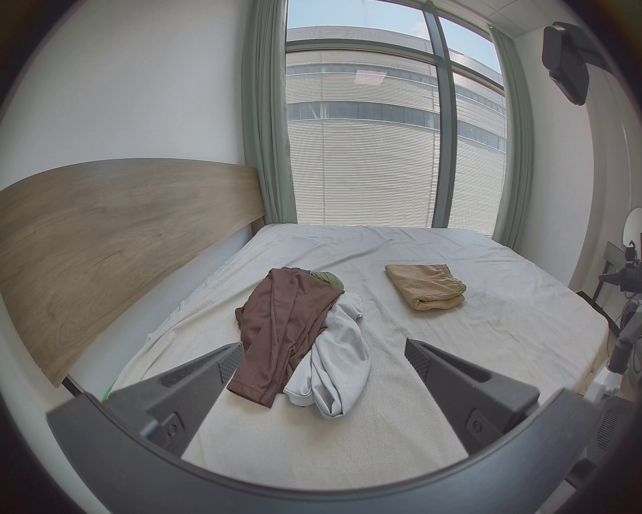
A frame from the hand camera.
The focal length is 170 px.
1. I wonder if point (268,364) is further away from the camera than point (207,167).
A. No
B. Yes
A. No
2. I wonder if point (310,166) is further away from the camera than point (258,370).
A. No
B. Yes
B. Yes
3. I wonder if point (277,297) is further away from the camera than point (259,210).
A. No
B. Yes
A. No
